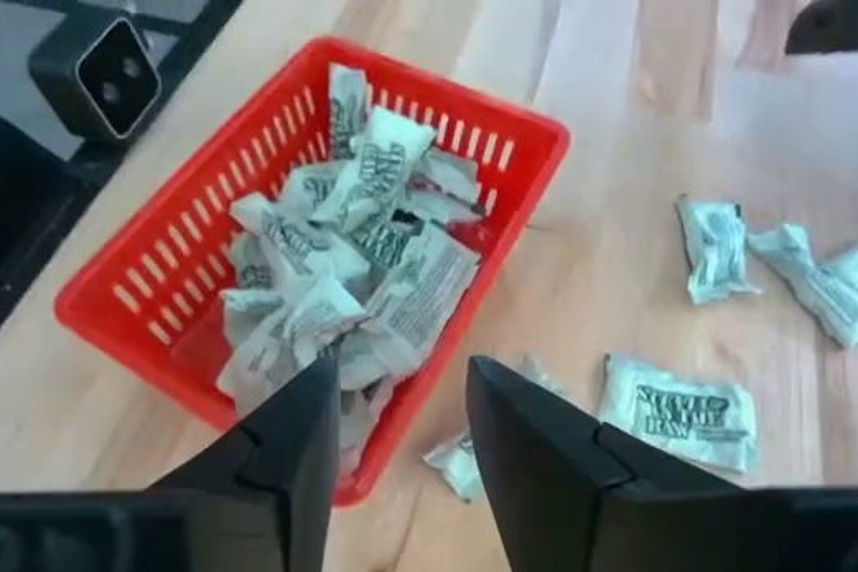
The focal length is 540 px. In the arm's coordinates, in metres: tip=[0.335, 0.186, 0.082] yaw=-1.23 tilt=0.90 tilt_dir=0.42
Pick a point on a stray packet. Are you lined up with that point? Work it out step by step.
Stray packet: at (690, 417)
Where the gripper would land if lowered vertically: (418, 482)
Error right in the picture: about 0.098 m
Error up in the picture: about 0.020 m
Picture right, in the arm's axes = (cos(yaw), sin(yaw)) = (cos(-1.23), sin(-1.23)) = (0.334, -0.942)
Picture up, in the arm's axes = (-sin(yaw), cos(yaw)) = (0.942, 0.334)
Move = error right * picture right + error up * picture up = 0.098 * (0.334, -0.942) + 0.020 * (0.942, 0.334) = (0.052, -0.086) m
New position = tip + move = (0.335, 0.186) + (0.052, -0.086) = (0.387, 0.100) m
Distance to move = sqrt(0.052^2 + (-0.086)^2) = 0.100 m
Lined up (within 0.02 m)? 0.100 >= 0.02, so no
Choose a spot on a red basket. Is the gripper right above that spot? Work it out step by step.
Red basket: at (139, 305)
Where the gripper would land if lowered vertically: (418, 482)
Error right in the picture: about -0.096 m
Error up in the picture: about 0.053 m
Picture right, in the arm's axes = (cos(yaw), sin(yaw)) = (cos(-1.23), sin(-1.23)) = (0.334, -0.942)
Picture up, in the arm's axes = (-sin(yaw), cos(yaw)) = (0.942, 0.334)
Move = error right * picture right + error up * picture up = -0.096 * (0.334, -0.942) + 0.053 * (0.942, 0.334) = (0.018, 0.108) m
New position = tip + move = (0.335, 0.186) + (0.018, 0.108) = (0.353, 0.294) m
Distance to move = sqrt(0.018^2 + 0.108^2) = 0.109 m
Lined up (within 0.02 m)? 0.109 >= 0.02, so no
